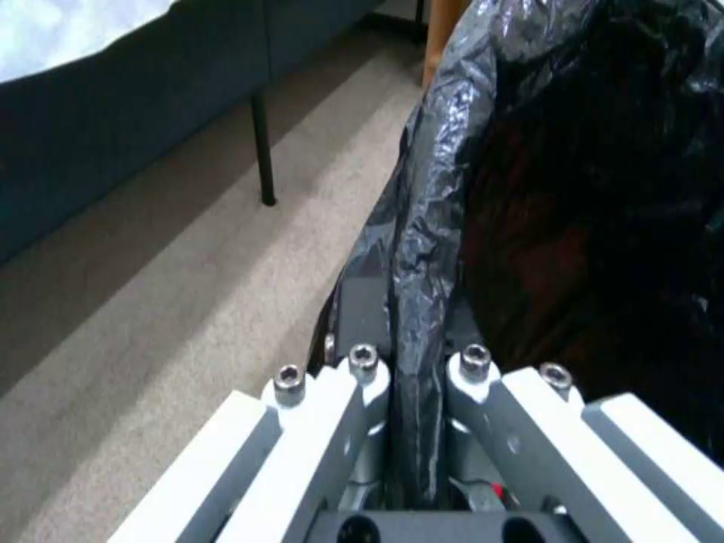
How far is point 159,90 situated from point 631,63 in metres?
0.449

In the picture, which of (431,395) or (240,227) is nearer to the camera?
(431,395)

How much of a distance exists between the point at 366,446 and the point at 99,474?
1.540 ft

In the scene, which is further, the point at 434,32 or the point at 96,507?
the point at 434,32

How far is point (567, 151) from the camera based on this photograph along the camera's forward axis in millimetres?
185

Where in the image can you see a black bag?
(529,188)

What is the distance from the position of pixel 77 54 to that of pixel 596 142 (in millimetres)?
360

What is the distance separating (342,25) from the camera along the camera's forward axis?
793 mm

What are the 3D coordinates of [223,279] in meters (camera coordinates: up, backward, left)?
(-0.012, -0.613, 0.226)

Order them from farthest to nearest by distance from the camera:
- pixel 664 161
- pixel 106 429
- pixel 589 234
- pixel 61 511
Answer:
pixel 106 429 > pixel 61 511 > pixel 589 234 > pixel 664 161

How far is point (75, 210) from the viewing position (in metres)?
0.378

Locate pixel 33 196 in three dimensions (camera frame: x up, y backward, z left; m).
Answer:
(0.051, -0.338, 0.300)

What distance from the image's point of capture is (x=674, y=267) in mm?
195

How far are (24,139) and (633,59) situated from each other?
43.6 cm

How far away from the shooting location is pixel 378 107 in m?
1.029

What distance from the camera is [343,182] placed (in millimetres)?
801

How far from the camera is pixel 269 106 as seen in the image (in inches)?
39.17

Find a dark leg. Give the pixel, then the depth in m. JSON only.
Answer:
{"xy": [262, 151], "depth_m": 0.695}

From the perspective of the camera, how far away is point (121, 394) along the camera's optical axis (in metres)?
0.482
